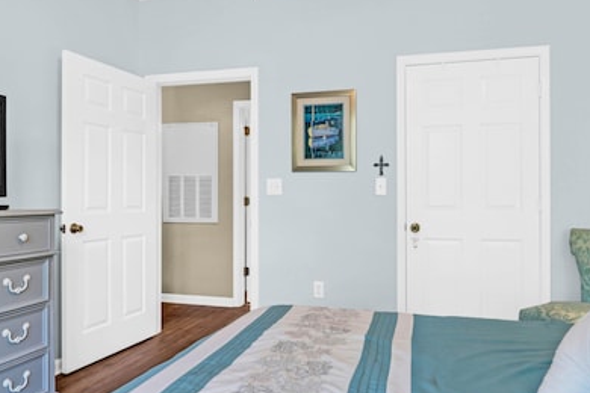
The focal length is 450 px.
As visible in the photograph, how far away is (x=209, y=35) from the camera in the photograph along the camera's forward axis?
3555mm

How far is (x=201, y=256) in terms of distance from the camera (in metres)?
4.72

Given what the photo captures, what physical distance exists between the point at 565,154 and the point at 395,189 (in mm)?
1110

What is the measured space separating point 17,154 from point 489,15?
309 centimetres

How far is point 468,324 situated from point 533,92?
193 cm

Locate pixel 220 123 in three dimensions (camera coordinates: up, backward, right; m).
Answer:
(0.75, -4.65, -0.75)

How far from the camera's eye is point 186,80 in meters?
3.65

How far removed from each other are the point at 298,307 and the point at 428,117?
5.86ft

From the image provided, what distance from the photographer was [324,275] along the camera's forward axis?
328cm

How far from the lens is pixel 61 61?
301 centimetres

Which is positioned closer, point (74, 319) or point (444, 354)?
point (444, 354)

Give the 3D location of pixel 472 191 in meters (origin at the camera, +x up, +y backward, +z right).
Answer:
(0.03, -2.98, 1.22)

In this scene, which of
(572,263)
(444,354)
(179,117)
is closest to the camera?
(444,354)

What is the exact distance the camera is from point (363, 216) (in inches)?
126

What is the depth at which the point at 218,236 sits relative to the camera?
4670 millimetres

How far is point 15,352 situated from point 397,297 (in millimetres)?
2231

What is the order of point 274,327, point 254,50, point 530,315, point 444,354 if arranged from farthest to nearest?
point 254,50 → point 530,315 → point 274,327 → point 444,354

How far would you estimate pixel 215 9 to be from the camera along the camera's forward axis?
354 centimetres

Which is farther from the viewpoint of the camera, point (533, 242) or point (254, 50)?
point (254, 50)

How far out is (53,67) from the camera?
9.72 feet

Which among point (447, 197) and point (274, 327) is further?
point (447, 197)

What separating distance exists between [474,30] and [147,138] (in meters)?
2.52

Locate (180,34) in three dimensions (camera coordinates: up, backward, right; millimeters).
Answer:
(1292, -3636, -898)
